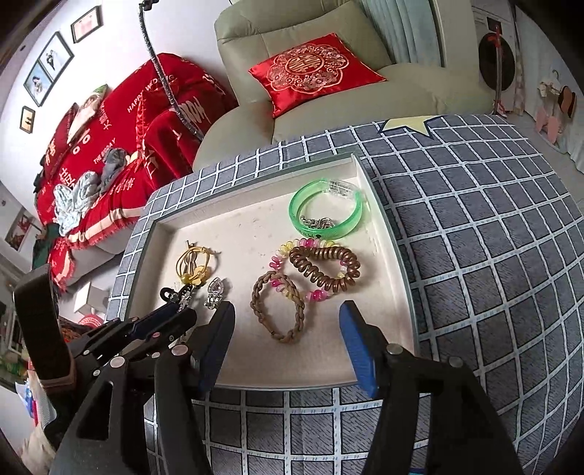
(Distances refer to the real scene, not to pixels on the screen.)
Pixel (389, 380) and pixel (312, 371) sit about 105 mm from each other.
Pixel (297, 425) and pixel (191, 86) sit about 1436 mm from each other.
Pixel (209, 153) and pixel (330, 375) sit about 609 mm from each other.
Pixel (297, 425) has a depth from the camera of 134 mm.
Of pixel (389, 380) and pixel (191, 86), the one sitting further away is pixel (191, 86).
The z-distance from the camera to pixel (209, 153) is 567 mm.
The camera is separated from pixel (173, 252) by 285 mm.
